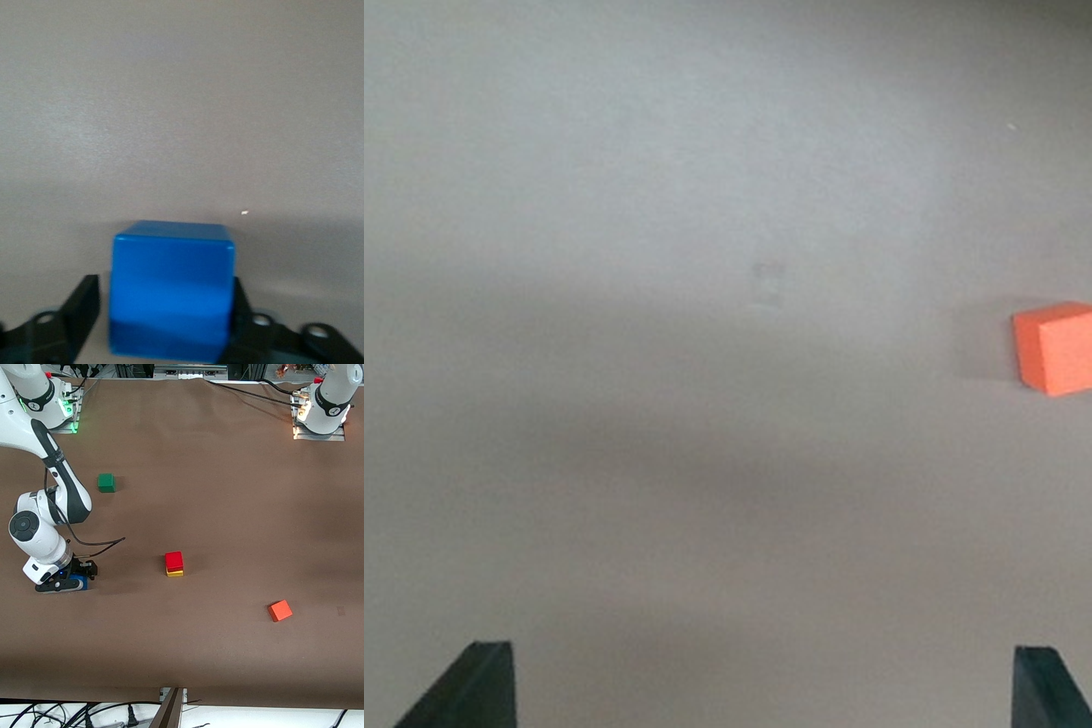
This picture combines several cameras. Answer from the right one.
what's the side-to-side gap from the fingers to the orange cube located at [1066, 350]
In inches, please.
6.7in to the right
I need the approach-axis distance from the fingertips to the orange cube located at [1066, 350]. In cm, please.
around 39.1cm
